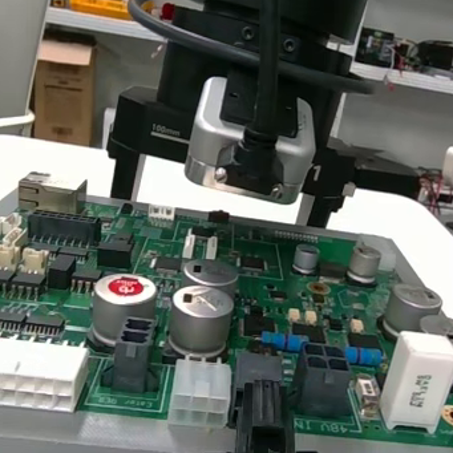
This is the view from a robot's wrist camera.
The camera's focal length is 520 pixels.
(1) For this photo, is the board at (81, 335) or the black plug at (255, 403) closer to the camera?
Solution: It's the black plug.
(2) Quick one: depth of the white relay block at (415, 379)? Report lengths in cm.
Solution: That's 13 centimetres.
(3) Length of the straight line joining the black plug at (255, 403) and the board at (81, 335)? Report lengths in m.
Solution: Around 0.07 metres, point to point.
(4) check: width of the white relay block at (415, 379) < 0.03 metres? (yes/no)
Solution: yes
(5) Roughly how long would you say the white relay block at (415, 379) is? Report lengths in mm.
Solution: I'd put the white relay block at (415, 379) at 25 millimetres.
